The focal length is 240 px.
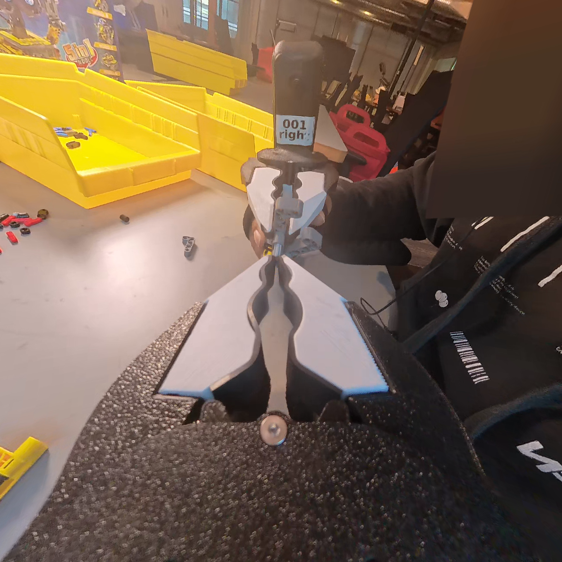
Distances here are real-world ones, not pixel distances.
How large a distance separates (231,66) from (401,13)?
5.923 m

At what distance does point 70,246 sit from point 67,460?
216 mm

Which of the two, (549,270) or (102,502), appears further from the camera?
(549,270)

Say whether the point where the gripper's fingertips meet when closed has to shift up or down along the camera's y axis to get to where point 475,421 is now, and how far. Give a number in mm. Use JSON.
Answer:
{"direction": "down", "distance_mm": 106}

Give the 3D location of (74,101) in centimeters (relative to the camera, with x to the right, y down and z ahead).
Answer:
(-38.8, -33.6, 44.2)

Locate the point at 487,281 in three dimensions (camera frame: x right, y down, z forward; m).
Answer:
(0.165, 0.000, 0.188)

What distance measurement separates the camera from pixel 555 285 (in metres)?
0.155

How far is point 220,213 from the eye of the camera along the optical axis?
1.242ft

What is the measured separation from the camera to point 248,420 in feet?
0.570

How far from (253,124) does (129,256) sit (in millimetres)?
466

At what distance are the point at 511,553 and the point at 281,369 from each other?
179 millimetres

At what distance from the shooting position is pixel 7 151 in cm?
29.9

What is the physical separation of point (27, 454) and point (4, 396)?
0.053 m

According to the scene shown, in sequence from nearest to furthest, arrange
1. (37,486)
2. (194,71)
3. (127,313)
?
(37,486)
(127,313)
(194,71)

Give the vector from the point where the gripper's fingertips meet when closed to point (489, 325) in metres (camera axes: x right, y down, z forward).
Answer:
(0.159, 0.048, 0.027)

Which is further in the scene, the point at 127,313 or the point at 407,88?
the point at 407,88

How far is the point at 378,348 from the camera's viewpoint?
0.252ft

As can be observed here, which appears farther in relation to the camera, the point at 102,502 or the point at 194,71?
the point at 194,71

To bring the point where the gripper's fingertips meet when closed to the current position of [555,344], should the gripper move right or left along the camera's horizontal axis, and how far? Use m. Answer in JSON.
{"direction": "right", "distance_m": 0.166}

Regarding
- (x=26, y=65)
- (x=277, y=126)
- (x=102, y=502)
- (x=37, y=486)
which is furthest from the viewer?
(x=26, y=65)

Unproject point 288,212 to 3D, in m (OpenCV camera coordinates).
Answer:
(0.005, -0.043, 0.149)

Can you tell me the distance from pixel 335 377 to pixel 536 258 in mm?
206

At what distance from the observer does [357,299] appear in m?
0.306

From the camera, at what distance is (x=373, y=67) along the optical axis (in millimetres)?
4720

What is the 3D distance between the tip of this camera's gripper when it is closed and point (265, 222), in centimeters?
2.9

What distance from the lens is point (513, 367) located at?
0.509ft

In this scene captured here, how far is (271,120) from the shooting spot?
543mm
